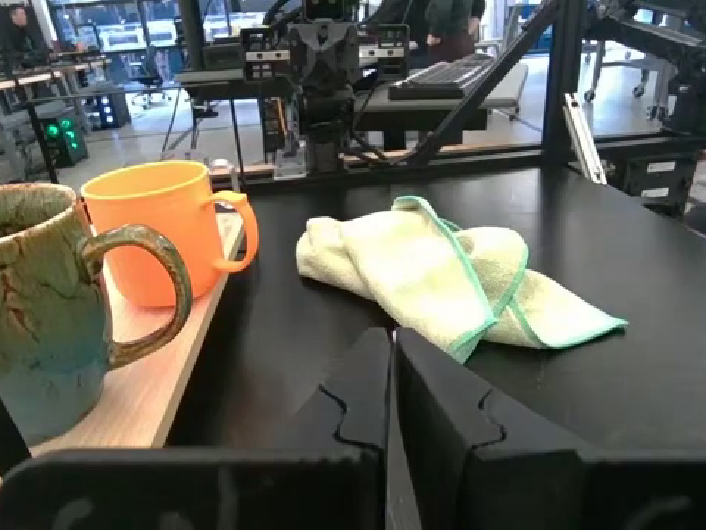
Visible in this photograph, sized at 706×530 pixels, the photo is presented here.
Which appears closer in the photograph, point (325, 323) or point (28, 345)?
point (28, 345)

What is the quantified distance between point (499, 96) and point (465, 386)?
2.988 ft

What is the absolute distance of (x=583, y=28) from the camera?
2.203 feet

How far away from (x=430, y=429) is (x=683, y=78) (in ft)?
2.937

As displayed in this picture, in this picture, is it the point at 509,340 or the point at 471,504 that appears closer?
the point at 471,504

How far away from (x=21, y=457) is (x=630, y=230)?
0.550 m

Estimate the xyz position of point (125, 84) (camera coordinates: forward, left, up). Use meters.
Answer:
(4.624, 2.225, 1.763)

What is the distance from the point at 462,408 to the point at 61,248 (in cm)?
20.1

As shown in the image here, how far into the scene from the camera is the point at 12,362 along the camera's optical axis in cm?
19.8

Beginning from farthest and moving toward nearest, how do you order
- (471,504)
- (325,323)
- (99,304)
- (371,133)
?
(371,133) → (325,323) → (99,304) → (471,504)

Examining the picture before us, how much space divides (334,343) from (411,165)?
45.1 cm

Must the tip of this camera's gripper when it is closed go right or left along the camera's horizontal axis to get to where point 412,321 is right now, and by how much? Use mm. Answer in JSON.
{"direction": "right", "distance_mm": 34}

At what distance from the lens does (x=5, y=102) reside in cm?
379.6

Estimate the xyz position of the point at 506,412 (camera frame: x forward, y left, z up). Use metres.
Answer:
(0.066, -0.021, -0.021)

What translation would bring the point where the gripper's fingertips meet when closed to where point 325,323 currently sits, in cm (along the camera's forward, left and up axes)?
(28.7, 3.2, -2.8)

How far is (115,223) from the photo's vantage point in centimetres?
30.5

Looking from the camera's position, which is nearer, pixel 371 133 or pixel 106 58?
pixel 371 133

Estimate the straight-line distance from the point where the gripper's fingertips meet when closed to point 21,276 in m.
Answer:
0.167

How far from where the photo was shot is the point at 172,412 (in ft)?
0.872

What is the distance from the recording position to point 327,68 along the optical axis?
0.488m

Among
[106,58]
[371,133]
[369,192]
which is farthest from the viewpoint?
[106,58]

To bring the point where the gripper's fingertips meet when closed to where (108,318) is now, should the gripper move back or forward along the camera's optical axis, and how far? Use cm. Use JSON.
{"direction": "forward", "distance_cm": 13.8}

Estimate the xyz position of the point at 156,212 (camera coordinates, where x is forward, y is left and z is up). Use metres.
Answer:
(0.309, 0.128, 0.034)

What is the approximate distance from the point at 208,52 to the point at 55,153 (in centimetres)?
360.6

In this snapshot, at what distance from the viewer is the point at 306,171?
2.447 ft

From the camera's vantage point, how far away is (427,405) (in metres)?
0.077

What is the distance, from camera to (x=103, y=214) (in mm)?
304
